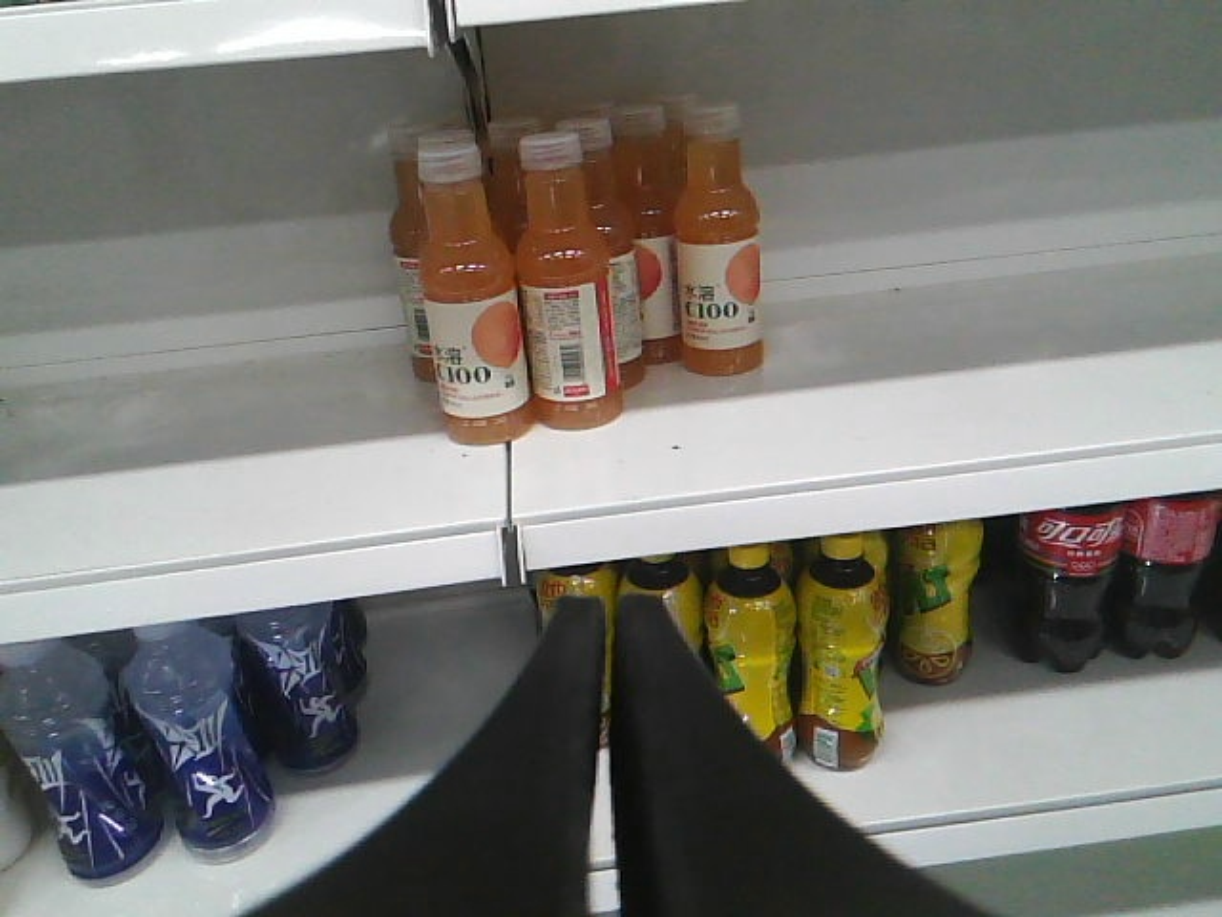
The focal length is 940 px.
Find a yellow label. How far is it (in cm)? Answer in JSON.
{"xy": [749, 629], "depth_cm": 68.8}
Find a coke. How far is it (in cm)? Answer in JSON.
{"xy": [1072, 545], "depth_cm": 76.5}
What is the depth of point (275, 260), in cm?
82.3
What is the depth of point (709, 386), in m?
0.71
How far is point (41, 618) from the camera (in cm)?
54.3
